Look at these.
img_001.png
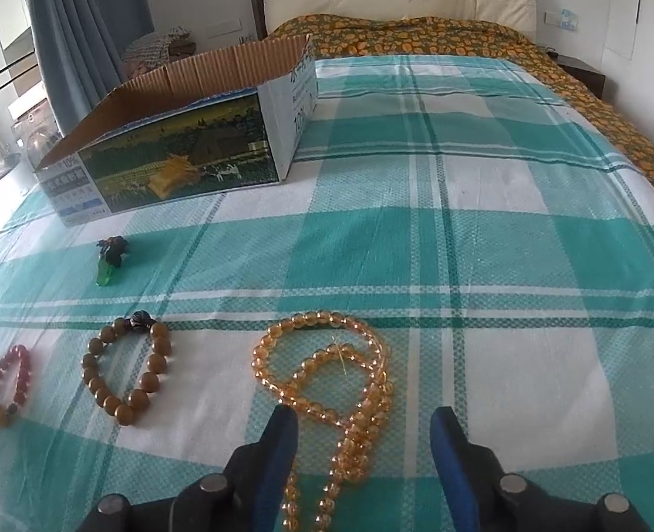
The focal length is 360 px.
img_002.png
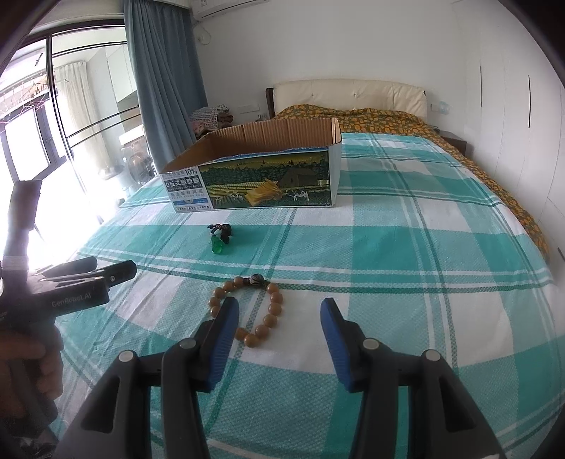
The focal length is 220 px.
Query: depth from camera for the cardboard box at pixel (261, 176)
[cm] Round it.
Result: I'd say 28cm.
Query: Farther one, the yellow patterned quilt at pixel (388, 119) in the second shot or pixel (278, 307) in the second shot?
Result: The yellow patterned quilt at pixel (388, 119) in the second shot, I'd say.
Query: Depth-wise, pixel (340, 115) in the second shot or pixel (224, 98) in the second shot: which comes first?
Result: Pixel (340, 115) in the second shot is closest.
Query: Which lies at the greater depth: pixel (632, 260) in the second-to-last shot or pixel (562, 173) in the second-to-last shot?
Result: Pixel (562, 173) in the second-to-last shot is deeper.
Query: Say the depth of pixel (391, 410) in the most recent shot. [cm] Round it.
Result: About 4cm.
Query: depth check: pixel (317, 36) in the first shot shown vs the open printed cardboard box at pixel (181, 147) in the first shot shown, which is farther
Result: Pixel (317, 36) in the first shot shown is further away.
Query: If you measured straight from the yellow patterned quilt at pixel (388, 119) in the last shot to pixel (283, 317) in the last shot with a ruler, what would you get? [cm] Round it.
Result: They're about 214cm apart.
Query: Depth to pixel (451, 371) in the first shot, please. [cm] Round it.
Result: Close to 16cm.
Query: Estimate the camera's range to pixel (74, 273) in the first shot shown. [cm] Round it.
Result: Estimated at 27cm.
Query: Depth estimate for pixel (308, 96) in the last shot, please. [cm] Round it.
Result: It's roughly 179cm from the lens.
